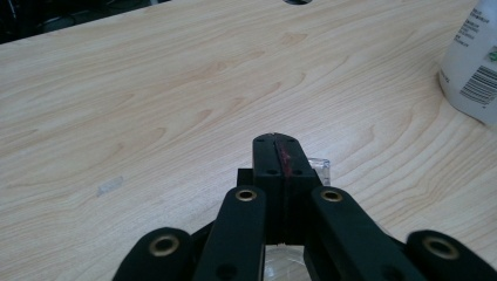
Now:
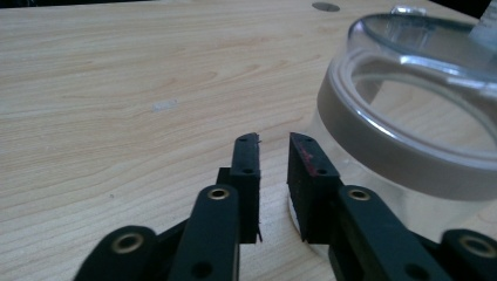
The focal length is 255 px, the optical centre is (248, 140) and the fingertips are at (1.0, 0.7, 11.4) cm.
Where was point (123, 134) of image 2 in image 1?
[69, 231]
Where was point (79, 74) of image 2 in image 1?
[23, 150]
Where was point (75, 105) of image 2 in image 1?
[21, 198]
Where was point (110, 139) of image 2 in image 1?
[56, 241]
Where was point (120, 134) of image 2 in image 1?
[66, 232]
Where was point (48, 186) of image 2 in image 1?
out of view
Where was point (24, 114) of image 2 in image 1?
out of view
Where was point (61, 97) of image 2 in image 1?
[7, 188]
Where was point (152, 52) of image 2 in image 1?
[100, 105]
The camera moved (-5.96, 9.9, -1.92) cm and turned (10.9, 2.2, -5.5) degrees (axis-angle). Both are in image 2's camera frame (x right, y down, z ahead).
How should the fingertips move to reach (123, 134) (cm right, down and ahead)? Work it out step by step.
Match in image 1: (69, 231)
Lens distortion: small
Without the rotation = (69, 231) rotated by (-10.9, -2.2, 5.5) degrees = (26, 273)
Disparity in y = 273 − 134 = 139 px
Pixels from centre = 273 − 140 = 133 px
Depth = (focal length × move down − pixels from centre × move ahead) ÷ disparity = (255 × 9.9 − 133 × (-1.92)) ÷ 139 = (2524.5 − (-255.36)) ÷ 139 = 2779.86 ÷ 139 = 20.0 cm
Right of the camera = (x − centre x) × depth ÷ focal length = (123 − 248) × 20.0 ÷ 255 = -9.8 cm
Down from the camera = (y − centre y) × depth ÷ focal length = (134 − 140) × 20.0 ÷ 255 = -0.5 cm
Offset = (right, down, depth) − fingertips = (-9.8, -0.5, 20.0) − (1.0, 0.7, 11.4) = (-10.8, -1.2, 8.6) cm
Between the fingers? no
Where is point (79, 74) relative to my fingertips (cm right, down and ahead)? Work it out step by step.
Match in image 1: (23, 150)
Lens distortion: small
Without the rotation = (23, 150) rotated by (-10.9, -2.2, 5.5) degrees = (-2, 177)
Disparity in y = 177 − 74 = 103 px
Pixels from centre = 177 − 140 = 37 px
Depth = (focal length × move down − pixels from centre × move ahead) ÷ disparity = (255 × 9.9 − 37 × (-1.92)) ÷ 103 = (2524.5 − (-71.04)) ÷ 103 = 2595.54 ÷ 103 = 25.2 cm
Right of the camera ≈ -17.0 cm
Down from the camera ≈ -6.6 cm
Offset = (right, down, depth) − fingertips = (-17.0, -6.6, 25.2) − (1.0, 0.7, 11.4) = (-18.0, -7.3, 13.8) cm
Between the fingers? no
